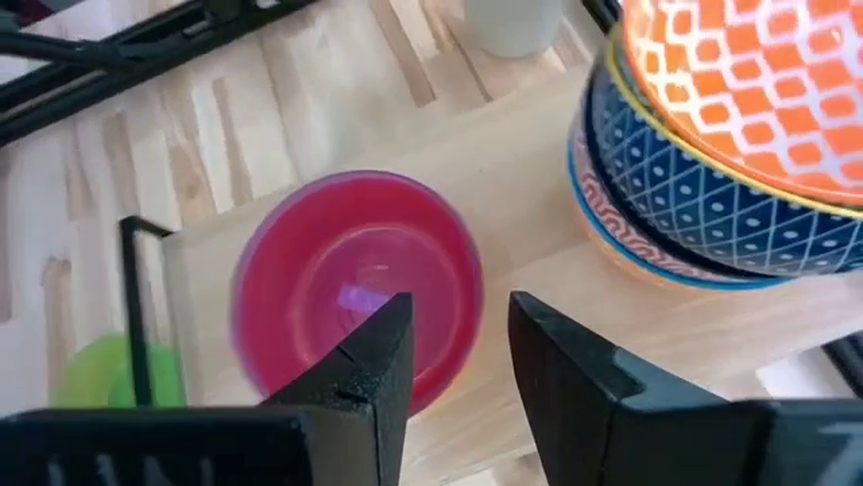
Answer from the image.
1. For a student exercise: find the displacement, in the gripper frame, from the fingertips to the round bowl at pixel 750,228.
Right by 0.087 meters / up by 0.014 meters / forward by 0.030 meters.
